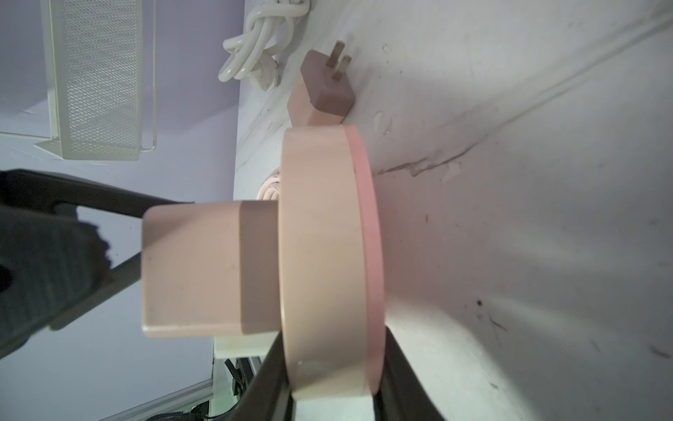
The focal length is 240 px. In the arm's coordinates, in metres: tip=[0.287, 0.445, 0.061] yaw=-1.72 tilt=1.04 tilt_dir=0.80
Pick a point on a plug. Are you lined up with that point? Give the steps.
Plug: at (321, 100)
Where the gripper would land, going straight down: (406, 315)
Offset right in the picture ≈ -0.042 m
Offset up in the picture ≈ 0.115 m
Picture right, in the arm's axes = (cos(yaw), sin(yaw)) = (cos(-1.72), sin(-1.72)) = (-0.149, -0.989)
Picture up, in the arm's axes = (-sin(yaw), cos(yaw)) = (0.989, -0.149)
Move = offset right × picture right + offset up × picture up = -0.042 × (-0.149, -0.989) + 0.115 × (0.989, -0.149) = (0.120, 0.024) m
New position = tip + move = (0.287, 0.445) + (0.120, 0.024) = (0.407, 0.469) m
Length of the move = √(0.120² + 0.024²) = 0.122 m
Lined up (within 0.02 m)? 0.122 ≥ 0.02, so no
